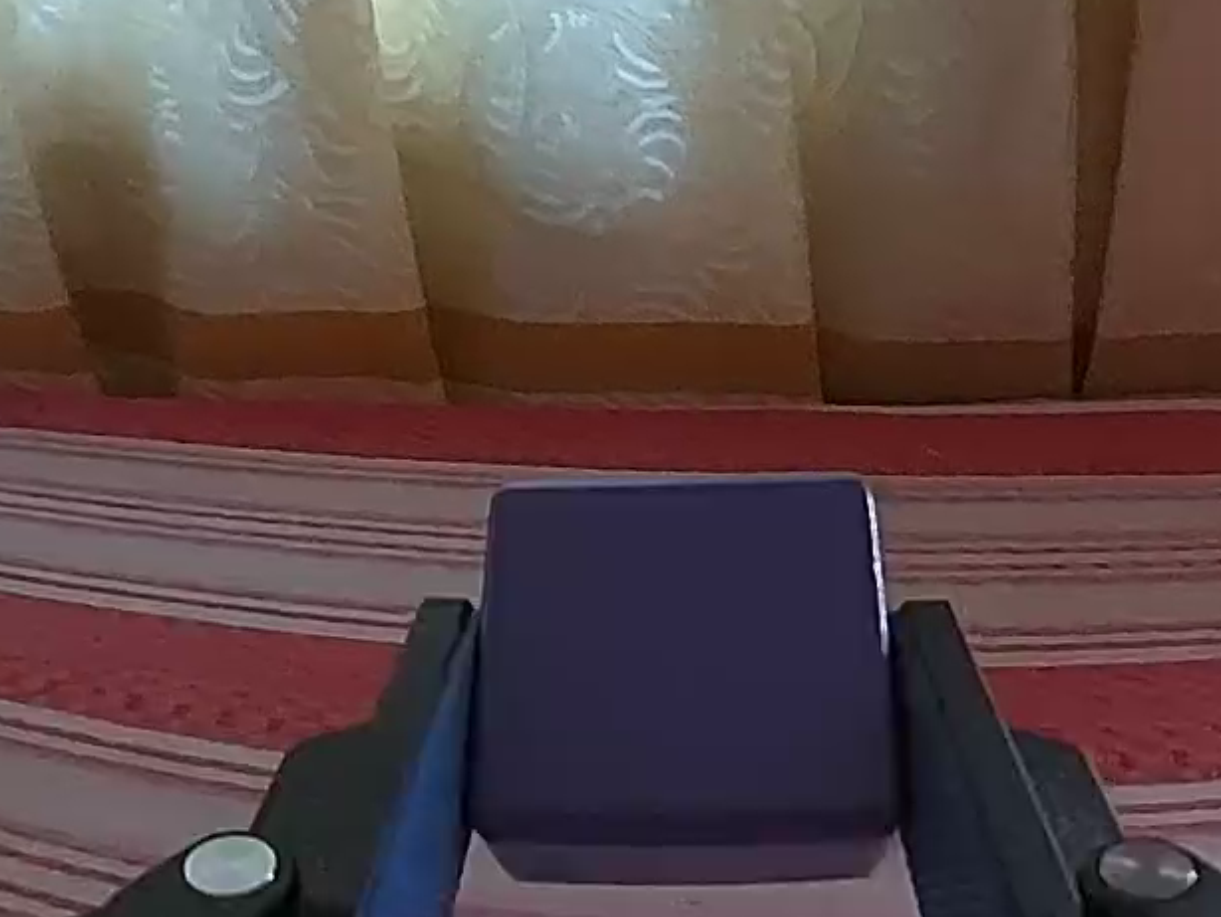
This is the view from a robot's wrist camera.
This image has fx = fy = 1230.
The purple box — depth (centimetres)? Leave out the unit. 11.1
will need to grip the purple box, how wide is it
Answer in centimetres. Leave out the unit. 3.8
